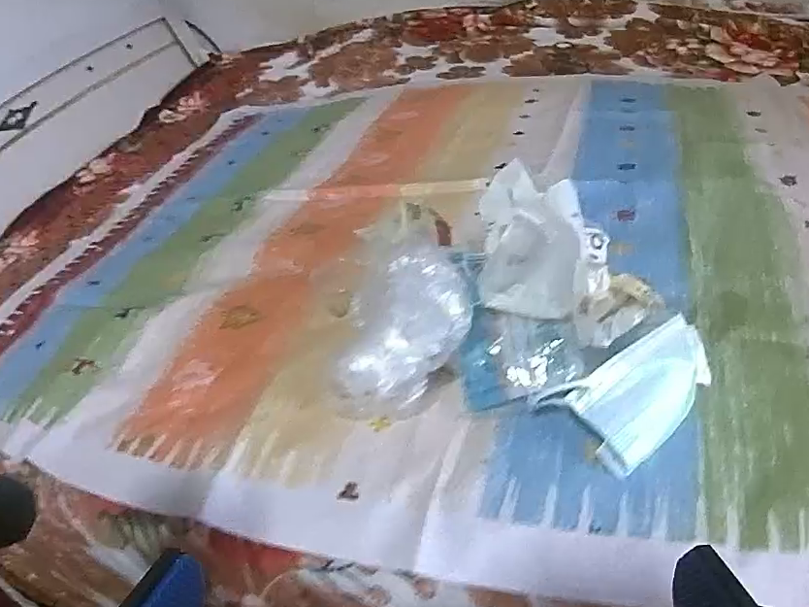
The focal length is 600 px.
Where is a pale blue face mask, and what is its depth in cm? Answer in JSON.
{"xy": [638, 398], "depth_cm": 32.6}
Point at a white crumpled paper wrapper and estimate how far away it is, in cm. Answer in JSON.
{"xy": [527, 248], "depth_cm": 38.4}
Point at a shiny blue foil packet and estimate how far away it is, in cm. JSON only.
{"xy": [512, 369], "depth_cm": 37.0}
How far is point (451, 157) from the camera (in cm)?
71.0
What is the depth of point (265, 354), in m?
0.481
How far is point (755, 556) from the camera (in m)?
0.279
